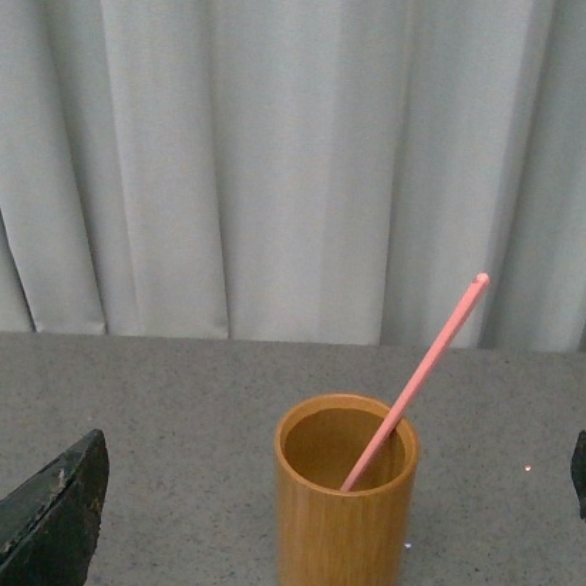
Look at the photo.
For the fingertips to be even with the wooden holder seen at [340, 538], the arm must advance 12.3 centimeters.
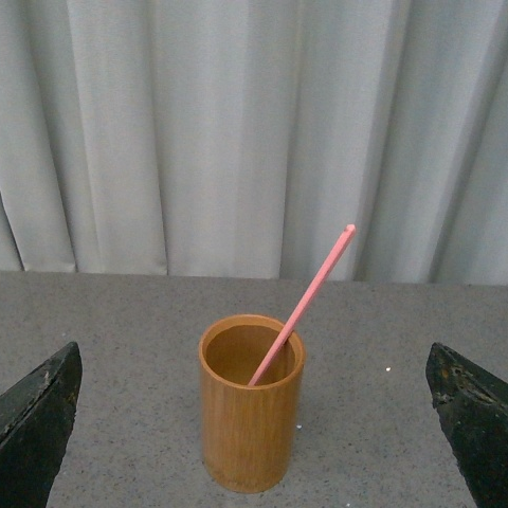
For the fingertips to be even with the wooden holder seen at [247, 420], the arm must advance 12.6 centimeters.
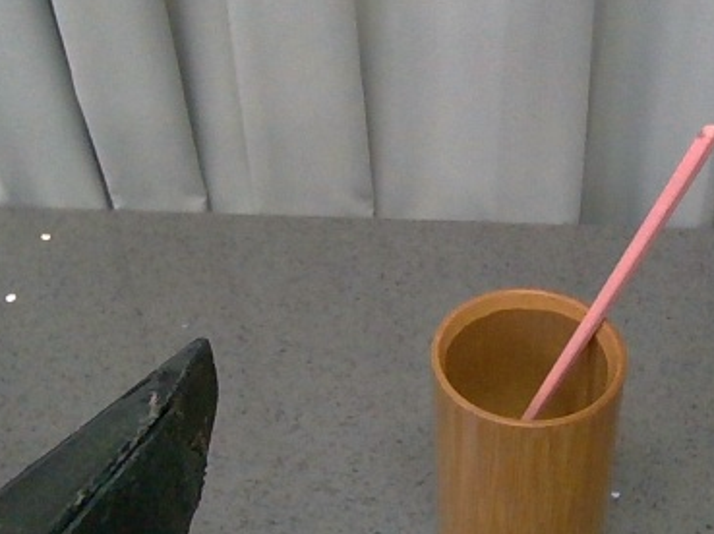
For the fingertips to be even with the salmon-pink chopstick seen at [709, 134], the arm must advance 19.9 centimeters.
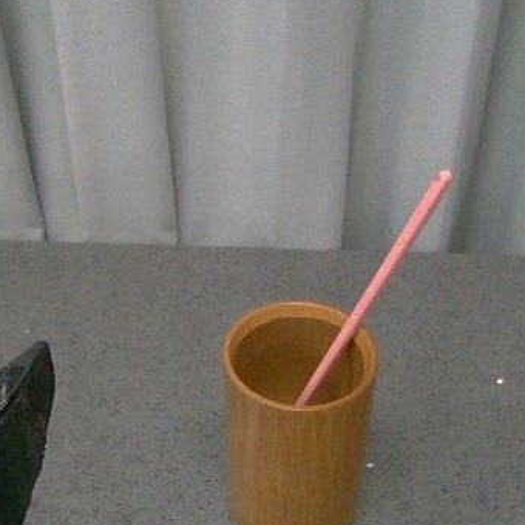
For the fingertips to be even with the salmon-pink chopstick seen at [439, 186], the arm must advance 20.0 centimeters.
